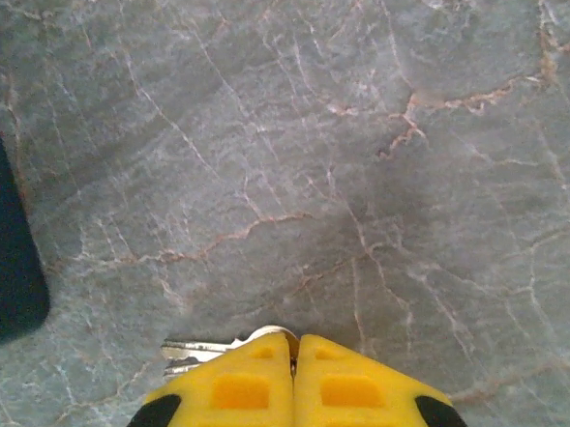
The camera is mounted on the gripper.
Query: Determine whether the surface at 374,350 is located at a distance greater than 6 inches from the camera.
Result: no
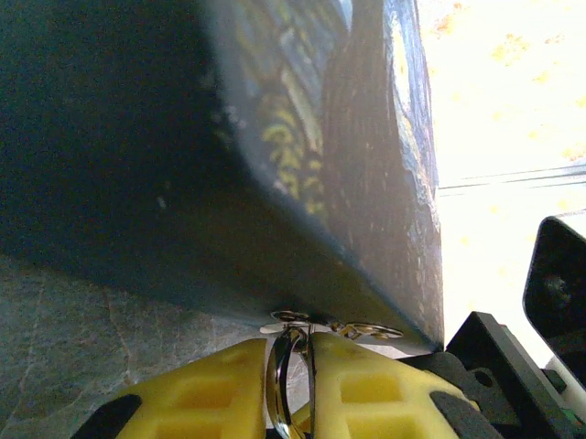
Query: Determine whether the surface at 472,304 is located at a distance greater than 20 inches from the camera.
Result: yes
